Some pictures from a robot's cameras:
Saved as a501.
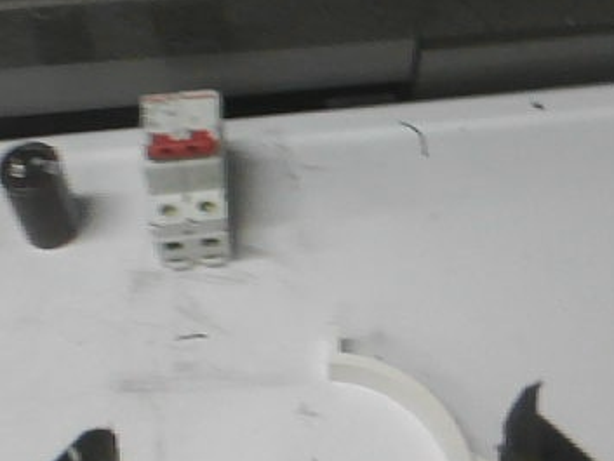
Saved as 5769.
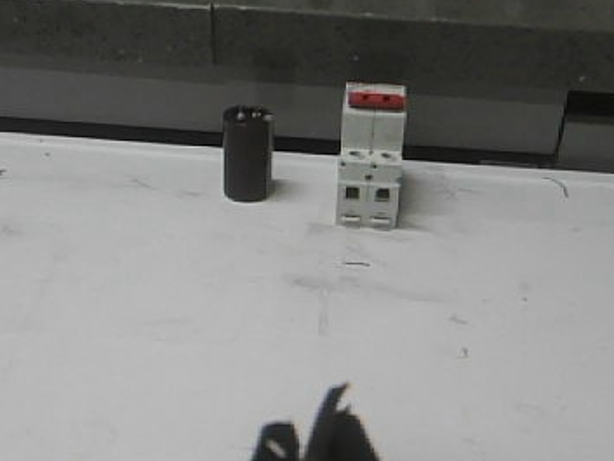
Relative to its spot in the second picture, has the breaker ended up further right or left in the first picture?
left
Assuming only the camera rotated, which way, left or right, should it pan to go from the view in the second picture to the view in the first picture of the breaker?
right
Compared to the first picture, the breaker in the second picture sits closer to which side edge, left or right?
right
